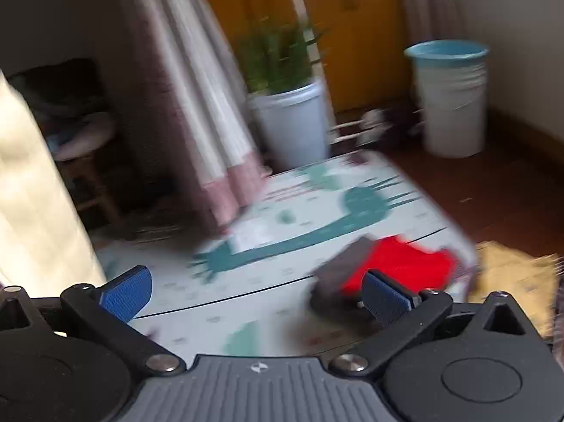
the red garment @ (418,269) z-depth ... 54.9 cm.
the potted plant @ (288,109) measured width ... 31.8 cm.
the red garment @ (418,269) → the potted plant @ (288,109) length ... 93.8 cm.
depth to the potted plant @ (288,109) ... 132.6 cm.
